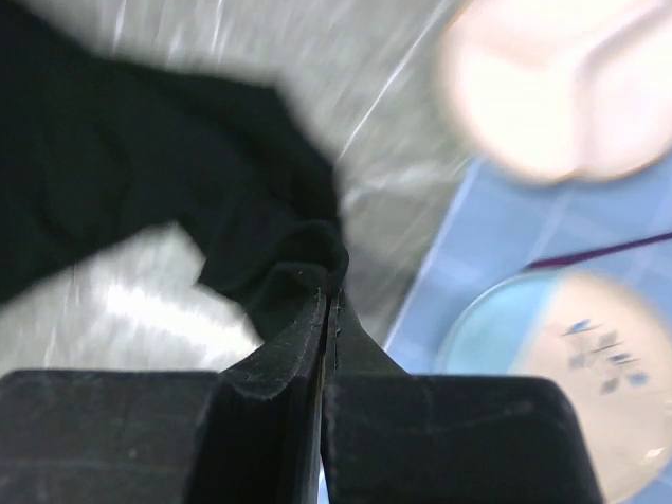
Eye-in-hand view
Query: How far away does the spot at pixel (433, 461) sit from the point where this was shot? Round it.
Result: 3cm
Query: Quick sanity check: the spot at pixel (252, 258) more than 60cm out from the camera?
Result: Nope
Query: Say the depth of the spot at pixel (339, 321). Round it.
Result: 11cm
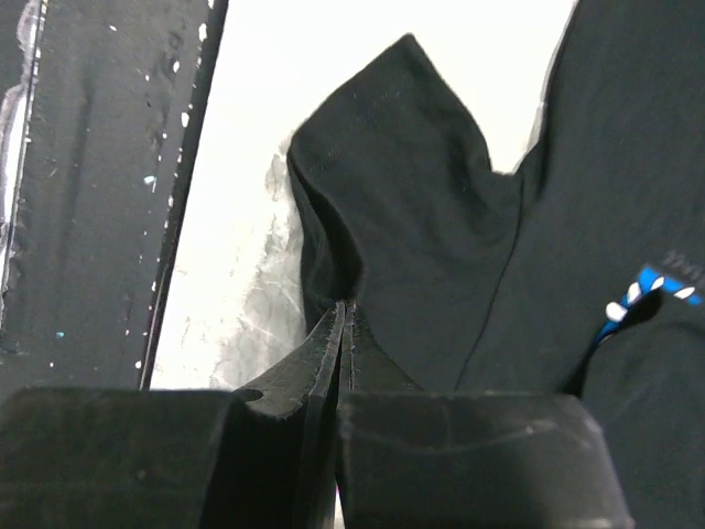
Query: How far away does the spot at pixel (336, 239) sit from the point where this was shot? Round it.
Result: 22cm
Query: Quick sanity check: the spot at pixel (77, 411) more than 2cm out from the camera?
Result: Yep
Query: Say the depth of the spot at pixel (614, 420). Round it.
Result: 29cm
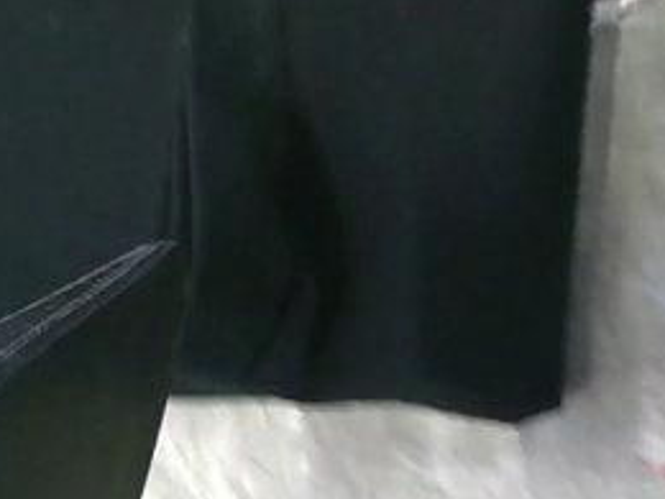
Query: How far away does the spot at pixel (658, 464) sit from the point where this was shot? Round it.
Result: 20cm
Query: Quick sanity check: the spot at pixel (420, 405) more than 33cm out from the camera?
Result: Nope
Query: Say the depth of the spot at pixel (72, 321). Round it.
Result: 12cm
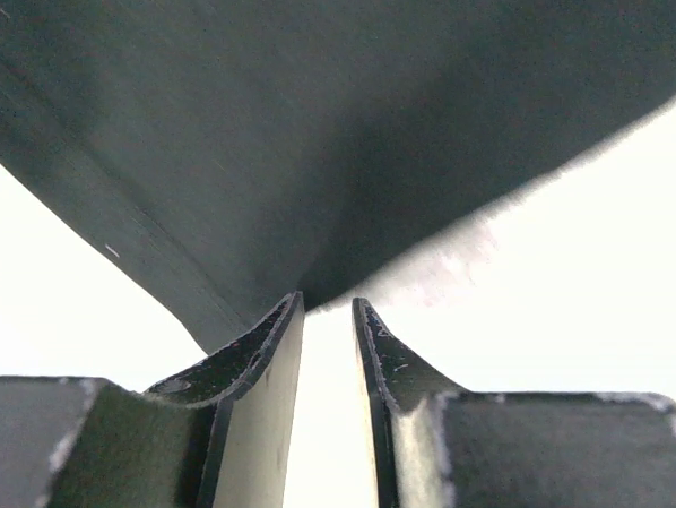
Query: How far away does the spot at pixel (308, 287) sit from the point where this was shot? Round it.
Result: 16cm
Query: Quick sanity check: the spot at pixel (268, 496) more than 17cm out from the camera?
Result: Nope
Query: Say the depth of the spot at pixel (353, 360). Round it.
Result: 17cm
